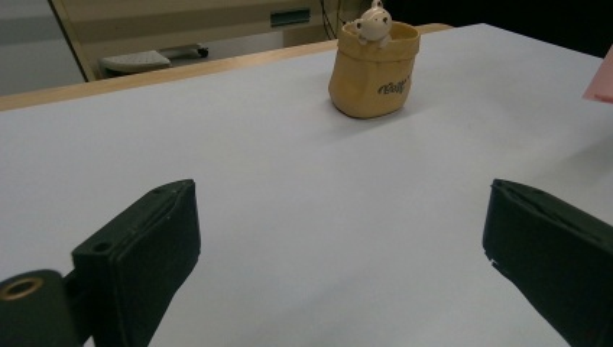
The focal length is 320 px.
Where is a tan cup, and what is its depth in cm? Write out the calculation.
Location: (369, 87)
Edges: (336, 61), (410, 76)
Span in the image = √((410 − 336)² + (76 − 61)²) = 76 px
Physical span ≈ 7.4 cm
Depth = focal length × physical span / span in the image = 320 × 7.4 / 76 = 31.2 cm
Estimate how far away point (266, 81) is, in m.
0.39
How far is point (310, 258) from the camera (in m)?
0.19
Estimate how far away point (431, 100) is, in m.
0.36
